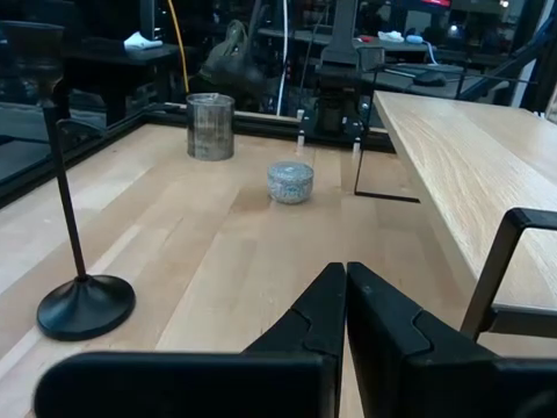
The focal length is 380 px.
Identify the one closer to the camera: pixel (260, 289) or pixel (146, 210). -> Looks like pixel (260, 289).
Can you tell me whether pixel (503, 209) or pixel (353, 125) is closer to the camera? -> It's pixel (503, 209).
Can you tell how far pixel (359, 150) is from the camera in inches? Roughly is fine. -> I'd say 28 inches.
